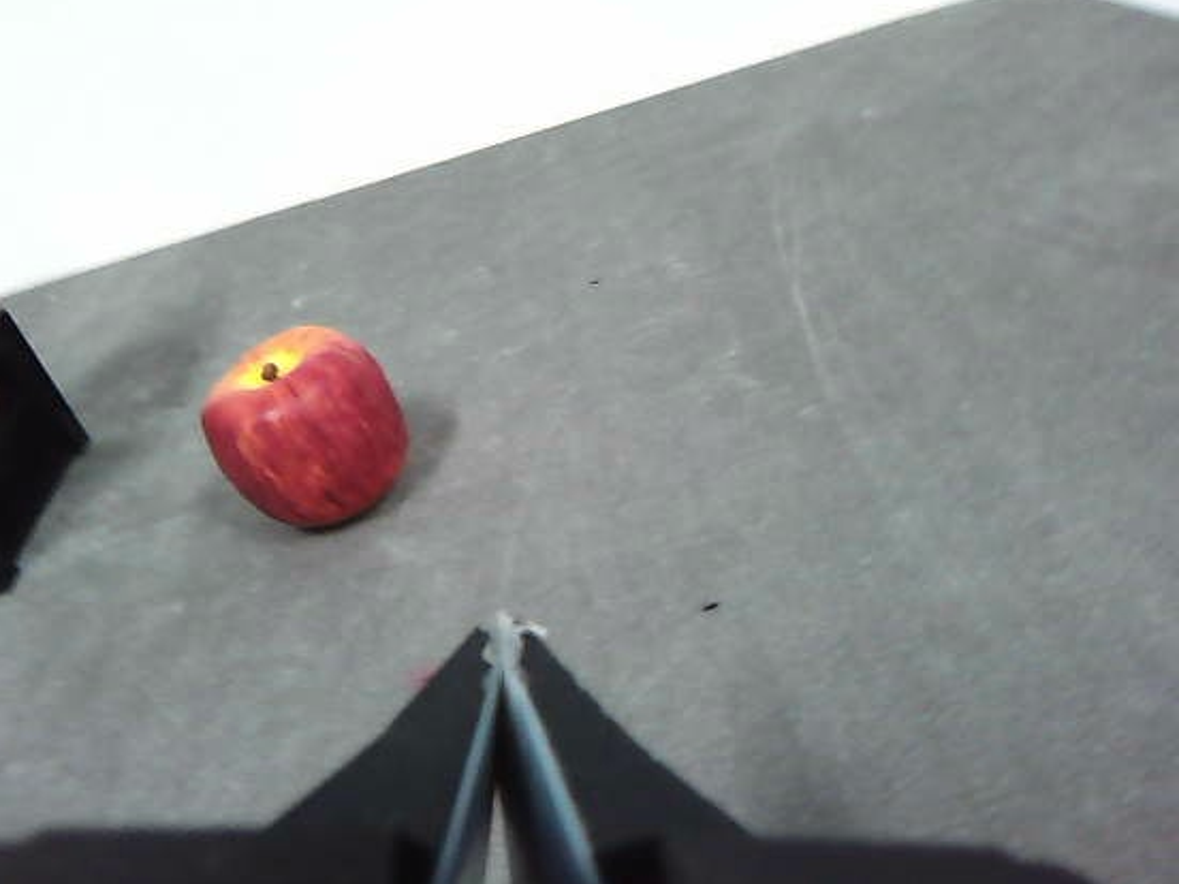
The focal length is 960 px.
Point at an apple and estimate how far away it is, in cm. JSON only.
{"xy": [304, 423], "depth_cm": 34.0}
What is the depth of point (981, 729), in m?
0.231
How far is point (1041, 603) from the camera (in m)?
0.256
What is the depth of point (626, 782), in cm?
8.8
